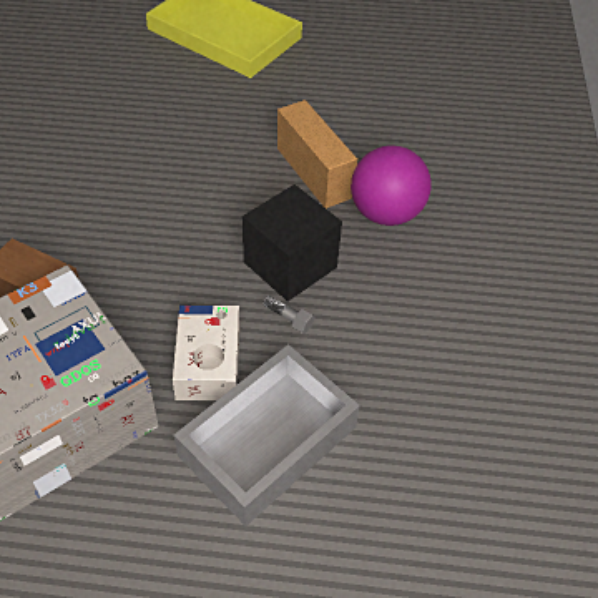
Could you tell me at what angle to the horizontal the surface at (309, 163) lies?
89 deg
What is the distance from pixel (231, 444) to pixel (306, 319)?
11 cm
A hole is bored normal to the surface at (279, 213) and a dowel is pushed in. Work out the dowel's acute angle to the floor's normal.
0 deg
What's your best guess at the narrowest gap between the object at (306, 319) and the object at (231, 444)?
3 cm
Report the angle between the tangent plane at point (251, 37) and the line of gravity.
90 deg
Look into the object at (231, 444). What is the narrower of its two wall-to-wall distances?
6 cm
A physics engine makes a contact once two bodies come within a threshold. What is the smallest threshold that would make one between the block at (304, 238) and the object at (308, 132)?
4 cm
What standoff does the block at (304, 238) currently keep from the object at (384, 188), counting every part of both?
4 cm
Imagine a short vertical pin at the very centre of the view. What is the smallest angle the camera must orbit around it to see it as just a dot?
38 deg
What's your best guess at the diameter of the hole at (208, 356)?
2 cm
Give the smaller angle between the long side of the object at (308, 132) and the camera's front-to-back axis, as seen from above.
32 deg
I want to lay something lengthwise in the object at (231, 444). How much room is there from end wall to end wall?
9 cm
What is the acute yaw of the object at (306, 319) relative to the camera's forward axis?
58 deg
